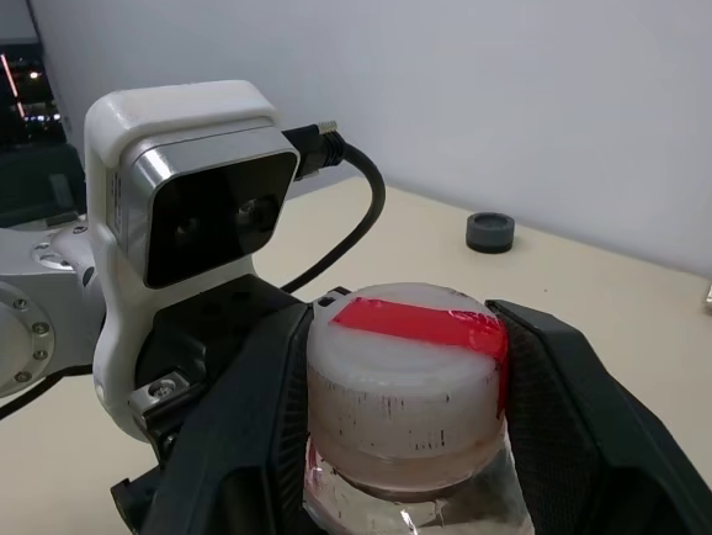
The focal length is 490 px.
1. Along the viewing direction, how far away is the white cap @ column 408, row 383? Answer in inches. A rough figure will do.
3 in
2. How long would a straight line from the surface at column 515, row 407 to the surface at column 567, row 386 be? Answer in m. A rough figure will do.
0.02 m
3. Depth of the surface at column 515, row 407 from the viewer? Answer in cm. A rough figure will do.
8 cm
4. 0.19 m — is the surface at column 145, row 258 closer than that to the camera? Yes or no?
yes
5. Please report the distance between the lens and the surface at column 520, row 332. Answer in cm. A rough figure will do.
8 cm
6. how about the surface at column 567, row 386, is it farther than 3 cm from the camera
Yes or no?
yes
